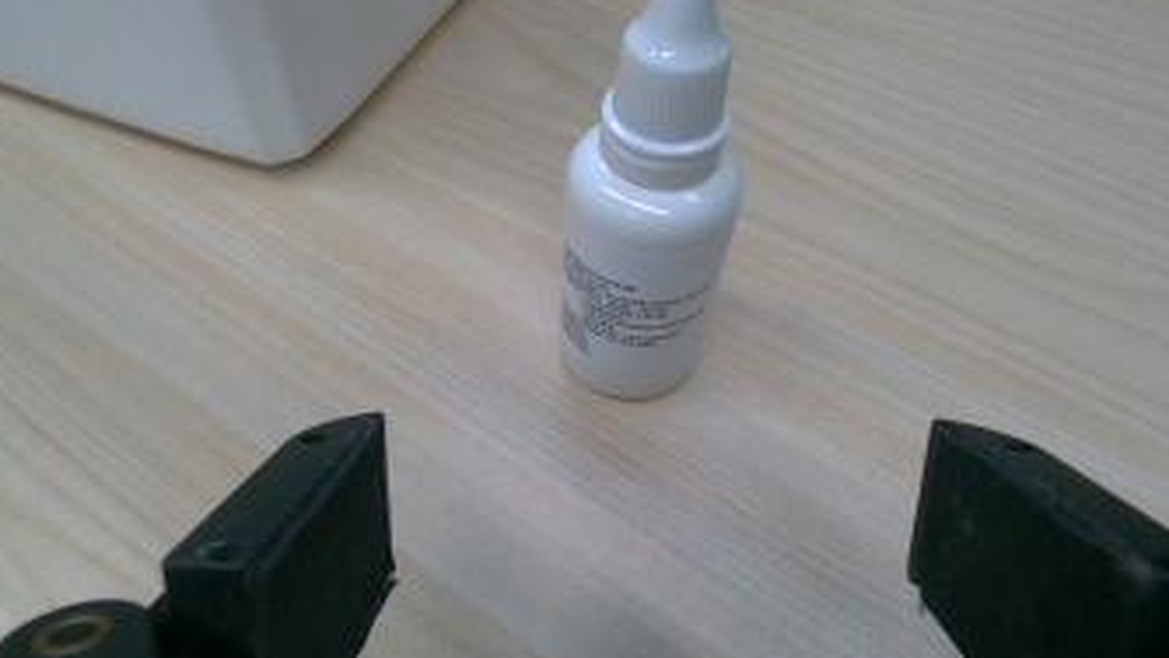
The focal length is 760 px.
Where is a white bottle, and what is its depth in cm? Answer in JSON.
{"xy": [652, 166], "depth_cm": 12.1}
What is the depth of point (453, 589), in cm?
14.2
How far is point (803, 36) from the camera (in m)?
0.25
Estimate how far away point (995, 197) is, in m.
0.21
